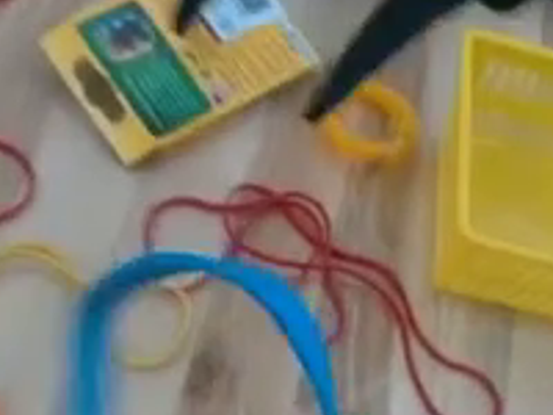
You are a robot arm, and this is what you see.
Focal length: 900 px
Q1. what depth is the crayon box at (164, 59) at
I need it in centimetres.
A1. Approximately 40.6 cm

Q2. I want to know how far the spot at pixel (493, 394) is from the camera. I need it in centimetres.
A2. Approximately 37.3 cm

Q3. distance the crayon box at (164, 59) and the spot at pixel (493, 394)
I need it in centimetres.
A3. Approximately 20.3 cm

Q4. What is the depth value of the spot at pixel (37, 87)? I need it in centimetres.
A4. Approximately 40.0 cm

